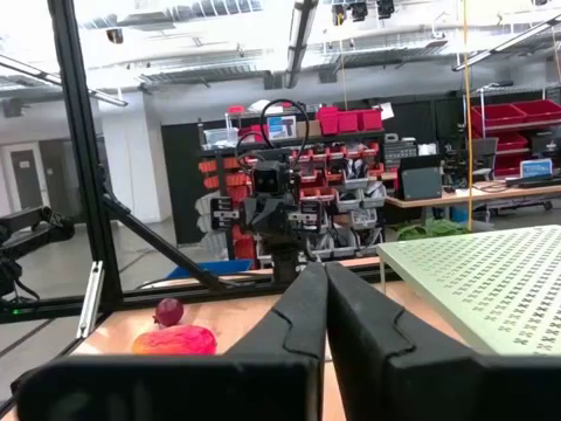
1. Say which is nearer to the lens: point (426, 194) or point (145, 163).
point (426, 194)
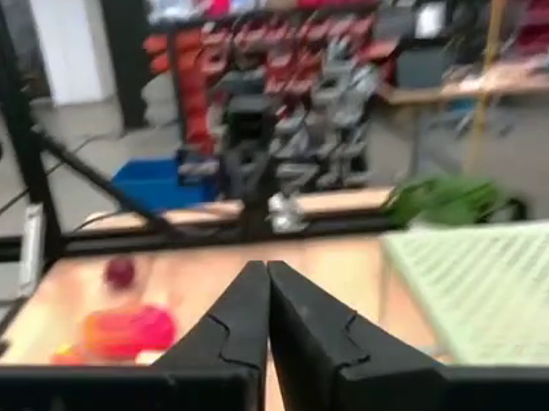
2. Say which is nearer to the lens: point (506, 325) or point (191, 278).
point (506, 325)
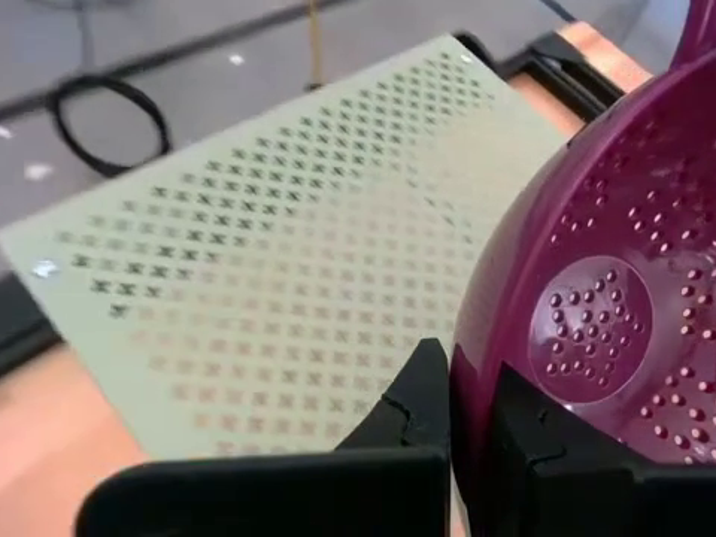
3. Say which is nearer to the lens: point (172, 45) or point (24, 237).
point (24, 237)
